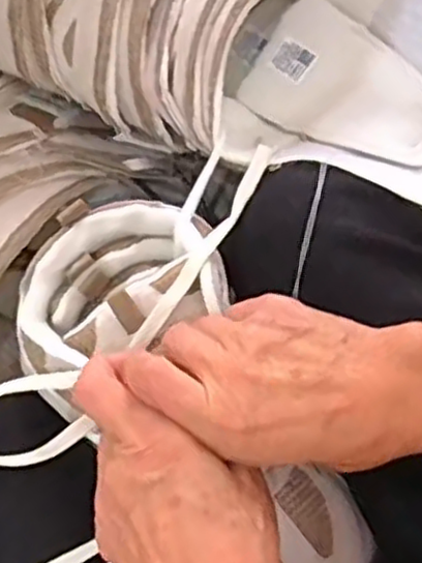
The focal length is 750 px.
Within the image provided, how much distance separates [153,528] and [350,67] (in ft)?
1.047

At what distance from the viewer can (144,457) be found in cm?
30.6

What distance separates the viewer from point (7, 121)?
0.489 meters

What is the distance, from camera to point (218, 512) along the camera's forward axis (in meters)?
0.299

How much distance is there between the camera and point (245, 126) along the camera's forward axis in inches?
18.02

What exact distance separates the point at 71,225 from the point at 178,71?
0.117 metres

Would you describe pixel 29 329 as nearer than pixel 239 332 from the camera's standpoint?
No

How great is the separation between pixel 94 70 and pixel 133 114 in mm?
37

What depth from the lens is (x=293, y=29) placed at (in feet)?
1.605

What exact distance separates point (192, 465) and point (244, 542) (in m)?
0.036

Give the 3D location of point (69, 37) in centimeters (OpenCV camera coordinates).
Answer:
(-8.8, -15.2, 46.3)

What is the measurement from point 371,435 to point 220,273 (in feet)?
0.403

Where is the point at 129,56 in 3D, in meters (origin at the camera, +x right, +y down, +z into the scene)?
(-0.050, -0.139, 0.458)

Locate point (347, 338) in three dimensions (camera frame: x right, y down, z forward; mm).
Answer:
(58, 24, 319)

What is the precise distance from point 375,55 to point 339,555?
307 mm

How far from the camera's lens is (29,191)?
484mm

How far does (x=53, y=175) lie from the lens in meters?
0.497

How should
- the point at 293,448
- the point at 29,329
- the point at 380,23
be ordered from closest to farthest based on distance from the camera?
the point at 293,448
the point at 29,329
the point at 380,23

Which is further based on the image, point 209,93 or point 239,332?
point 209,93

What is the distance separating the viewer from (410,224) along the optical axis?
395 millimetres

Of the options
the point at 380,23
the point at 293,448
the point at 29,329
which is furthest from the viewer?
the point at 380,23

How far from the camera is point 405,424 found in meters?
0.300

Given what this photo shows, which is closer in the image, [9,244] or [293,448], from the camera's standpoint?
[293,448]
